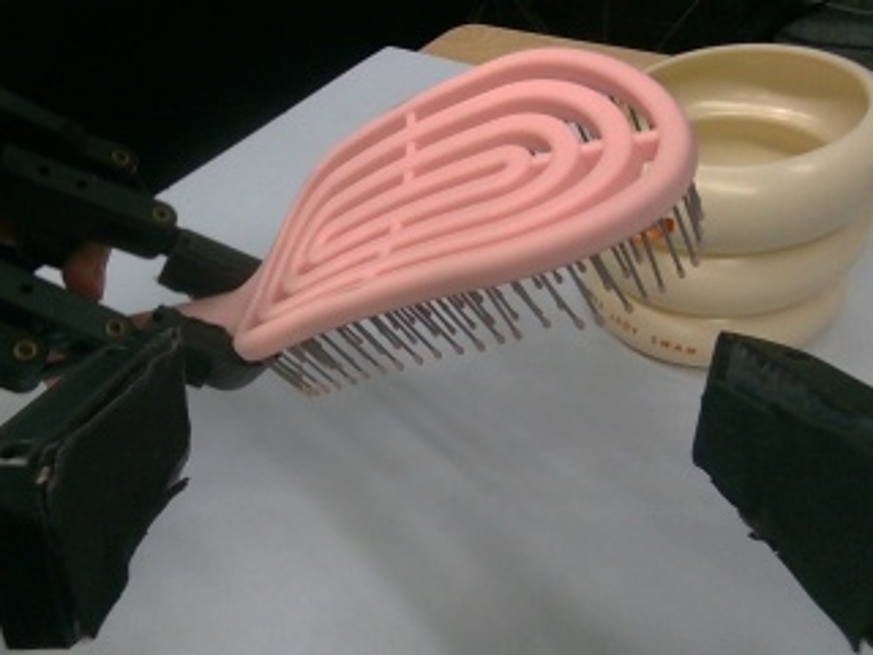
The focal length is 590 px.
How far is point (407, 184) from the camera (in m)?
0.135
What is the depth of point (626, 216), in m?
0.099
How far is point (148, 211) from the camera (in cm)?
18.2
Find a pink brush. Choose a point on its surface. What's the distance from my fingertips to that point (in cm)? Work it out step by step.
Where the fingertips would meet: at (426, 372), depth ~ 11.2 cm
Pink brush: at (519, 173), depth ~ 11.4 cm
Forward = object depth - fingertip depth = 11.4 - 11.2 = 0.2 cm
Right of the fingertips ~ 1.8 cm
Down from the fingertips ~ -3.8 cm
Straight-line distance = sqrt(forward**2 + right**2 + down**2) = sqrt(0.2**2 + 1.8**2 + (-3.8)**2) = 4.2 cm
